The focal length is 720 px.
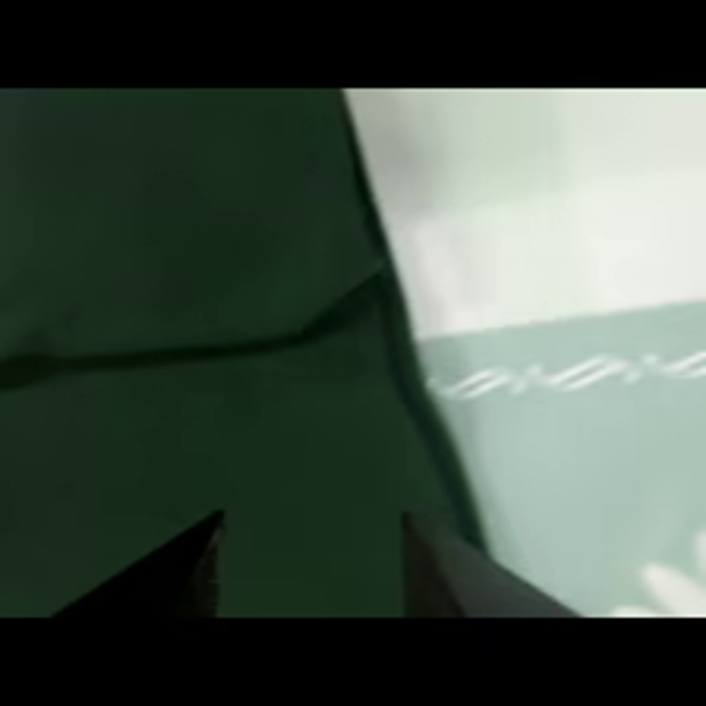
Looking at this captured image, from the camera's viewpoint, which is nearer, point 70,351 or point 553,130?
point 553,130

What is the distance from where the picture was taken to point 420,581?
0.575 feet

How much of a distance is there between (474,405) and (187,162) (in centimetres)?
14.3

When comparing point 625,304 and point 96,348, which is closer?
point 625,304

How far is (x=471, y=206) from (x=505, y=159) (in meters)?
0.018

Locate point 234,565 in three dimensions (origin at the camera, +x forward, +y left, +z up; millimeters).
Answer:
(341, 34, -82)

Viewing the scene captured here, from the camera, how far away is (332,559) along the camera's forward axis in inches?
12.40

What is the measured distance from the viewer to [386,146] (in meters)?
0.246

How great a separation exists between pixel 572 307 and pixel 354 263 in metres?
0.077

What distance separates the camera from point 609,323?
233mm

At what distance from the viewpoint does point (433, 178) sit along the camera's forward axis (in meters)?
0.243

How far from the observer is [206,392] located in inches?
12.36

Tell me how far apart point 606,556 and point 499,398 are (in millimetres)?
69

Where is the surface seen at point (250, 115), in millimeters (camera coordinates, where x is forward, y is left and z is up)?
(263, 20, 101)

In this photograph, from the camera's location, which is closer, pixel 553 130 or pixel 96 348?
pixel 553 130

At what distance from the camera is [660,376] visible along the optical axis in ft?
0.758

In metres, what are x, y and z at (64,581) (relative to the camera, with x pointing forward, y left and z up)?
(0.392, 0.131, -0.103)

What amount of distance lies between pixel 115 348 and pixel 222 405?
0.058 metres

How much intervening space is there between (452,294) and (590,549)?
10.5cm

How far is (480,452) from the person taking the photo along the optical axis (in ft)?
0.878

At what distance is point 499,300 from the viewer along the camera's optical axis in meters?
0.246
